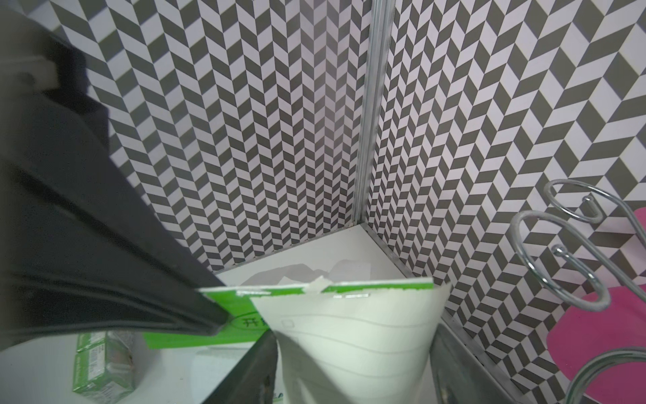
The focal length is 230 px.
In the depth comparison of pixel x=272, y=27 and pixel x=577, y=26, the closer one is pixel x=577, y=26.
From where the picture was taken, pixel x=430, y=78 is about 394 mm away.
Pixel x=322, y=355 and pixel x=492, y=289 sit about 426 mm from each other.
